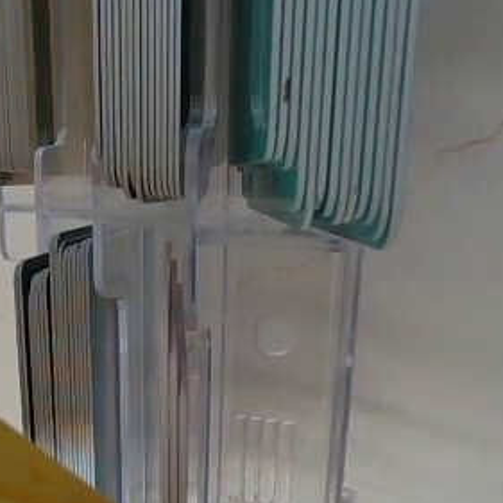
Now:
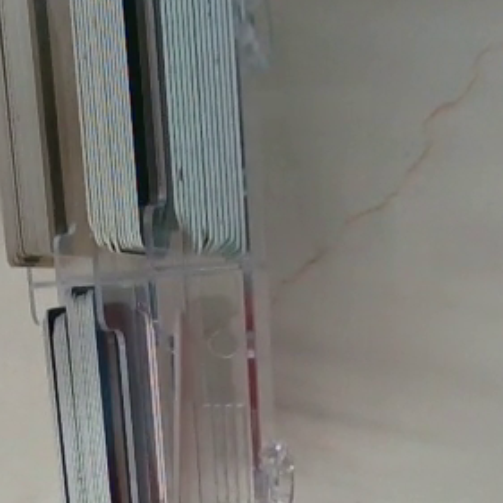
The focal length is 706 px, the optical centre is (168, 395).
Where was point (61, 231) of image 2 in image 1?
[46, 141]
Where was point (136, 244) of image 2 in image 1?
[172, 194]
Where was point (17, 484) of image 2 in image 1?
out of view
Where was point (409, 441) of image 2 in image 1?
[480, 445]
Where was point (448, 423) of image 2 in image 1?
out of view
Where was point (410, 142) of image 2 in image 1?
out of view
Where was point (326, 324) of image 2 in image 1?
[391, 290]
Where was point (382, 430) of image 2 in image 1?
[447, 429]
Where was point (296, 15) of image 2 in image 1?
out of view
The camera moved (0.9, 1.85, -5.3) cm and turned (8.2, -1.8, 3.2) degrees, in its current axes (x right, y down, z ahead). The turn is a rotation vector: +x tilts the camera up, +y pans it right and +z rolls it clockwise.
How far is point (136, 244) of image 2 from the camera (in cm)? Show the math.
Same point in image 1: (172, 194)
Lens distortion: small
With the camera's turn undone = (172, 194) rotated by (-8.2, 1.8, -3.2) degrees = (186, 299)
Parallax in y = 299 − 244 = 55 px
Pixels from centre = 299 − 395 = -96 px
Depth = (focal length × move down − pixels from centre × move ahead) ÷ parallax = (706 × 1.85 − (-96) × (-5.3)) ÷ 55 = (1306.1 − 508.8) ÷ 55 = 797.3 ÷ 55 = 14.5 cm
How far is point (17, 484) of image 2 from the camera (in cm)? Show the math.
Same point in image 1: out of view, so can't triangulate
Estimated depth ≈ 29.0 cm
